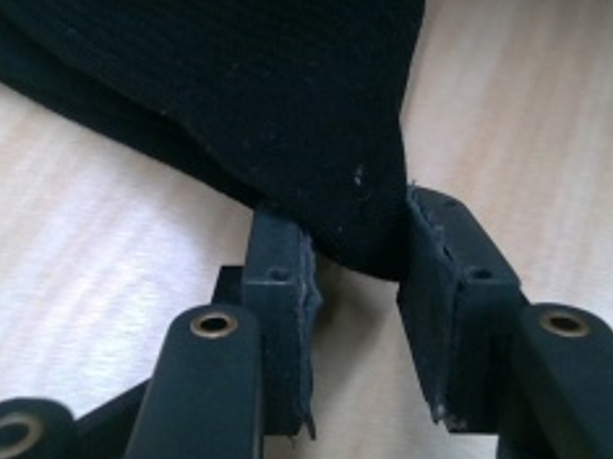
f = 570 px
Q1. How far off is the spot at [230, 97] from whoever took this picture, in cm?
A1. 11.5

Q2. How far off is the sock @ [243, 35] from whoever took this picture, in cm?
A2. 12.9

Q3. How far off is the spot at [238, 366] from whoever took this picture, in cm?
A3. 6.2

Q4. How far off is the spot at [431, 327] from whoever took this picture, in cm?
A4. 8.3

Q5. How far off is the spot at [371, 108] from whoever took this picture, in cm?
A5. 12.0

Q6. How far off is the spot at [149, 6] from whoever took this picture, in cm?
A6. 12.8

